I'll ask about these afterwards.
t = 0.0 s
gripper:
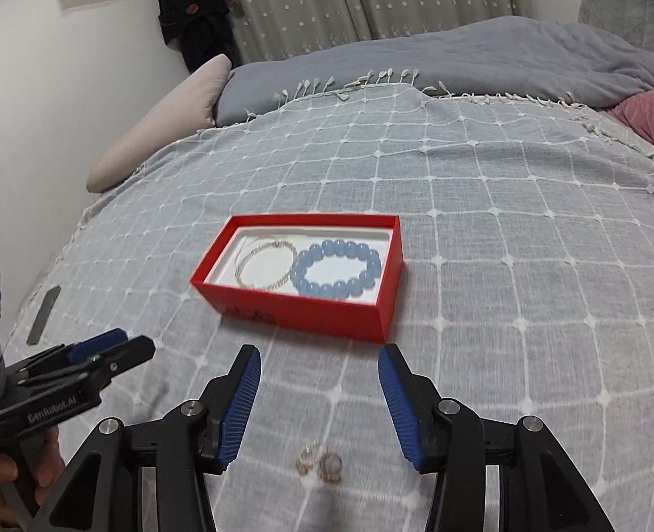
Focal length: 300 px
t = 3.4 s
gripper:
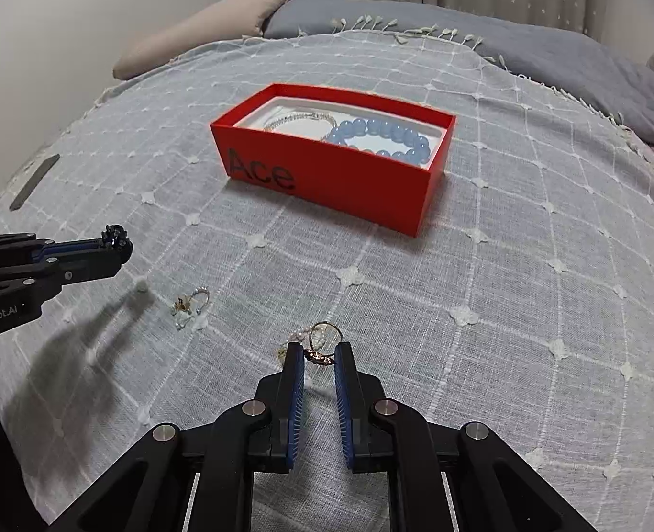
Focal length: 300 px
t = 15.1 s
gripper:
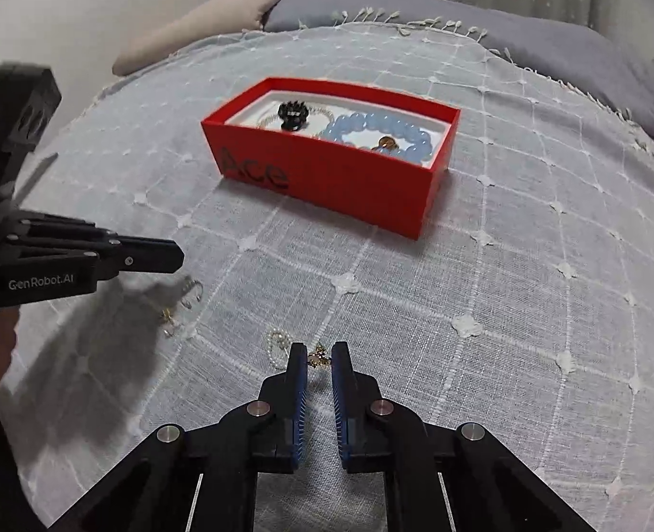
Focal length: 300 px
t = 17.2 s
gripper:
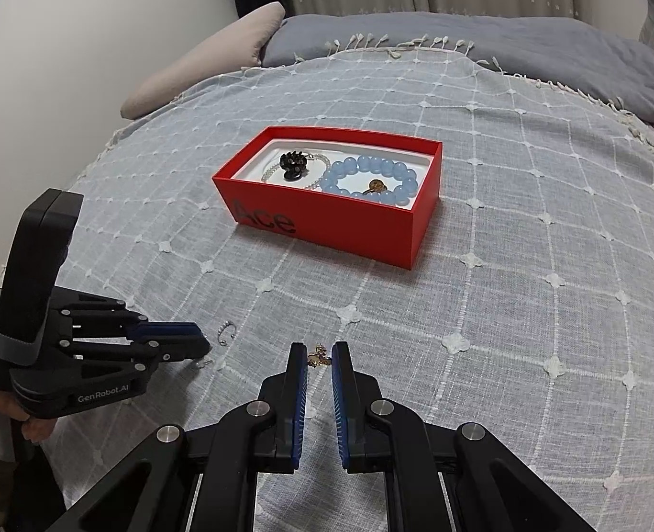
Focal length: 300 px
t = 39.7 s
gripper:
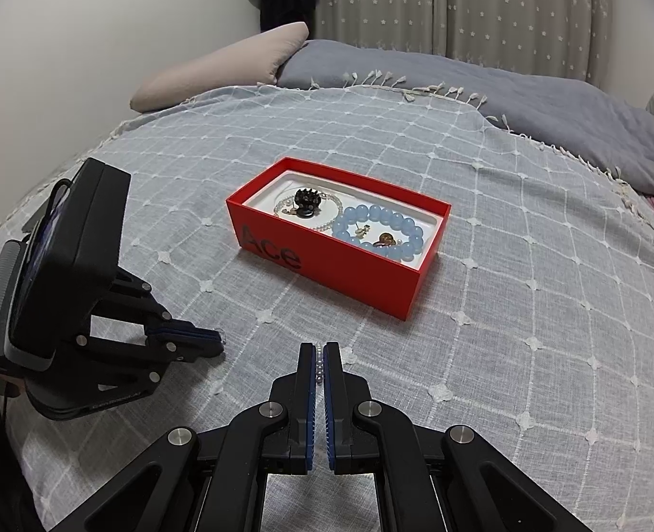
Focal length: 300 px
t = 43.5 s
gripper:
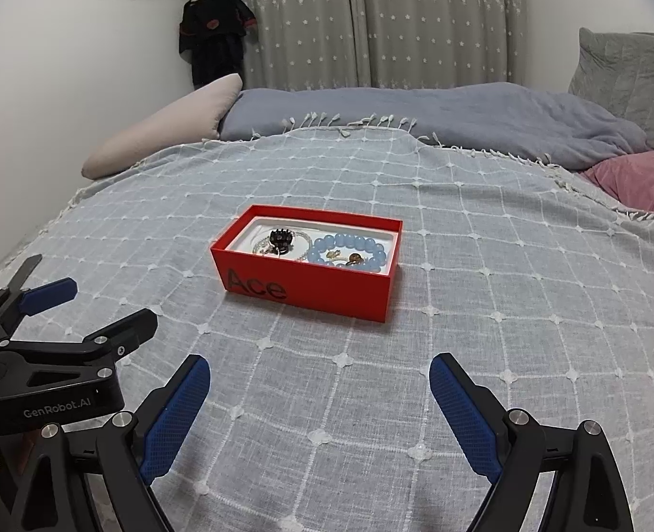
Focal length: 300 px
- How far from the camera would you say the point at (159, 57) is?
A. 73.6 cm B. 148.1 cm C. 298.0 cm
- B. 148.1 cm
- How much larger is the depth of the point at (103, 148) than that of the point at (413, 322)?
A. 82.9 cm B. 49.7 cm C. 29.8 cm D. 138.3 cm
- B. 49.7 cm
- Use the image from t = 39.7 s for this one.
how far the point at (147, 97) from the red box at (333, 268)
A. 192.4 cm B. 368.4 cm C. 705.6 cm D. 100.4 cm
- D. 100.4 cm
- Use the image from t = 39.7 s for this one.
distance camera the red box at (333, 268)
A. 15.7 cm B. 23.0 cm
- B. 23.0 cm
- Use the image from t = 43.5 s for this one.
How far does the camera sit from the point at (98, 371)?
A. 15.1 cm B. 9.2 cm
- B. 9.2 cm
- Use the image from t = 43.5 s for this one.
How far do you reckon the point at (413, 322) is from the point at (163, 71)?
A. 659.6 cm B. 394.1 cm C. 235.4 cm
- C. 235.4 cm
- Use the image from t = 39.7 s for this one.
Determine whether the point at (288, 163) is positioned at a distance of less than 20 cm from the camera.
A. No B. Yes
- A. No
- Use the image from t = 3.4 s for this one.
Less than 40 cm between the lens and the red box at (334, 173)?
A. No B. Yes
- B. Yes
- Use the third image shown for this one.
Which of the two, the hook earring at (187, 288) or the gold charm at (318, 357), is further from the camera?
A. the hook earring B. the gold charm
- A. the hook earring
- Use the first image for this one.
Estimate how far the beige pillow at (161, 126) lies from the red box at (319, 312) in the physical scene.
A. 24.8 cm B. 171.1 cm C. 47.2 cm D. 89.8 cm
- D. 89.8 cm
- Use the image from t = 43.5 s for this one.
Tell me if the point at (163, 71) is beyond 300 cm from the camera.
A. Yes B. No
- B. No
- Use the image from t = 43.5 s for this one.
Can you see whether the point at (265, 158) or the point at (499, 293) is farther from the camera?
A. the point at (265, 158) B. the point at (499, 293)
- A. the point at (265, 158)
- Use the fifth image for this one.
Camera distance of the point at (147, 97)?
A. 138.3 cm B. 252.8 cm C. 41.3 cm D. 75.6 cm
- D. 75.6 cm
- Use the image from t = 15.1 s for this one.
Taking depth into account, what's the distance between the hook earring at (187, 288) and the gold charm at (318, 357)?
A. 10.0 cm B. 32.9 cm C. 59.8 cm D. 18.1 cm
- A. 10.0 cm
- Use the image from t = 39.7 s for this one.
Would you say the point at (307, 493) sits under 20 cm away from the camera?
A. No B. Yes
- B. Yes
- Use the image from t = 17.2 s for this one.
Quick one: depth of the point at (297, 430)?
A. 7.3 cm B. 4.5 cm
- A. 7.3 cm
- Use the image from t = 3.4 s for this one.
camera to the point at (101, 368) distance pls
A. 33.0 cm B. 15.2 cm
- B. 15.2 cm
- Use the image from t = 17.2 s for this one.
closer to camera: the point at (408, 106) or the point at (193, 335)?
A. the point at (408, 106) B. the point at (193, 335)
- B. the point at (193, 335)
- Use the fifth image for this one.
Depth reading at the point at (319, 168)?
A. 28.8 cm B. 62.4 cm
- A. 28.8 cm
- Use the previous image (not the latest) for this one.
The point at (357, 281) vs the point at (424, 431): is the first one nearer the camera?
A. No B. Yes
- A. No
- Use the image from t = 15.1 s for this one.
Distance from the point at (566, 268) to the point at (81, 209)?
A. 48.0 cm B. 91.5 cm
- A. 48.0 cm
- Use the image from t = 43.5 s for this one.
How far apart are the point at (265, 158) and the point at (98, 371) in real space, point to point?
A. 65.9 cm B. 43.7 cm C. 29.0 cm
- A. 65.9 cm
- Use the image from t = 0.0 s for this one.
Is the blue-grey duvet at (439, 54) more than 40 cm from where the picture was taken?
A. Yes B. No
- A. Yes
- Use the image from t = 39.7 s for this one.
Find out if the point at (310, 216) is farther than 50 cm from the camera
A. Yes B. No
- B. No
